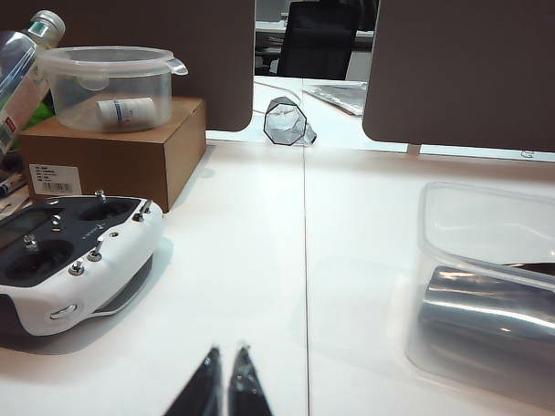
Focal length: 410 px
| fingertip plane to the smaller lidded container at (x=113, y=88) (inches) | 15.9 |
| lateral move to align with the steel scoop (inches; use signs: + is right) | +6.9 |
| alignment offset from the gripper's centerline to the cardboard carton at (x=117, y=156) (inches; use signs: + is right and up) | (-6.7, -4.3) |
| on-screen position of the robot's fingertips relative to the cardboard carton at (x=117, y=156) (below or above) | below |
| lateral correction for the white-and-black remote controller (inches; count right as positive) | -5.9 |
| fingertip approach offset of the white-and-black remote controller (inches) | 7.1 |
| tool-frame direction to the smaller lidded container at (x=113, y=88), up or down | down |
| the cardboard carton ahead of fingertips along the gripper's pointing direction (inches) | 14.6 |
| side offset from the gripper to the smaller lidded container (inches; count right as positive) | -6.7 |
